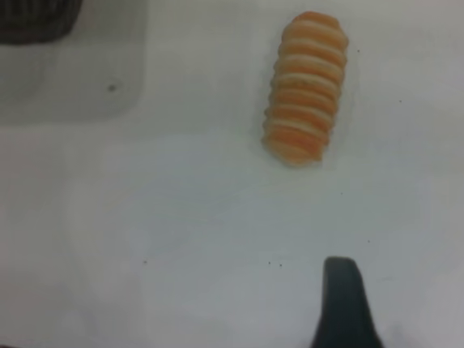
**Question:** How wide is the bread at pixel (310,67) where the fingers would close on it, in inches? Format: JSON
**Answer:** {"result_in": 2.4}

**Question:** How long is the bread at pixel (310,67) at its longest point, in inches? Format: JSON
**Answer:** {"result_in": 5.7}

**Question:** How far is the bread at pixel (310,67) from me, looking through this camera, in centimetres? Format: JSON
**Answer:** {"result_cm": 43.3}

